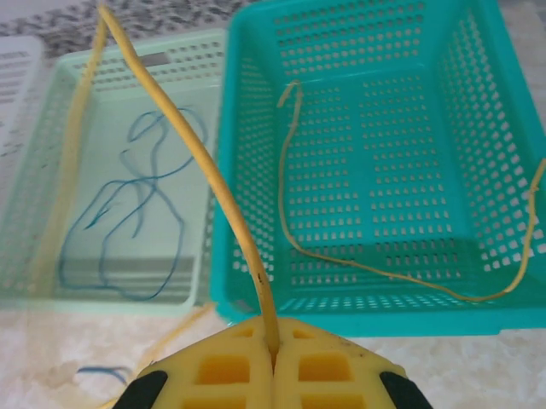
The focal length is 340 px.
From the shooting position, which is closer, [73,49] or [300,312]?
[300,312]

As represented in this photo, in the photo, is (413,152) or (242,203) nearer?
(242,203)

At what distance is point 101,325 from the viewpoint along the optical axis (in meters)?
0.39

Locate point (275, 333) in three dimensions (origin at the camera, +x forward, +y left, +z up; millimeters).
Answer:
(79, -1, -30)

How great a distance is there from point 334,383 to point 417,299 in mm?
250

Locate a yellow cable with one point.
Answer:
(199, 158)

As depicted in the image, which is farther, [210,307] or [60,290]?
[60,290]

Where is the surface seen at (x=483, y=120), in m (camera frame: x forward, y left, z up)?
(0.306, -0.193, 0.081)

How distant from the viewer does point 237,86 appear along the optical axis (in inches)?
13.57

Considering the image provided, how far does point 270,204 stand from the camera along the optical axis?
37.5 cm

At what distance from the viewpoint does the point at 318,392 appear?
0.06 meters

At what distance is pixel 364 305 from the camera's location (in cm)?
26.9

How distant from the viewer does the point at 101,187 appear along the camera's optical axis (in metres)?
0.46

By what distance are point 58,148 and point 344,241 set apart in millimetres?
394

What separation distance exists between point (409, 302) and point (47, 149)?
1.518 ft

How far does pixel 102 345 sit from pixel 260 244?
22.1 cm

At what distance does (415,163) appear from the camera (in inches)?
14.62

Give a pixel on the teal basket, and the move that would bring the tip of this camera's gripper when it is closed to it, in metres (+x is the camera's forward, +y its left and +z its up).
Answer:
(359,312), offset (0.147, -0.061, -0.039)

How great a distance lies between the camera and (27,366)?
38.9 centimetres
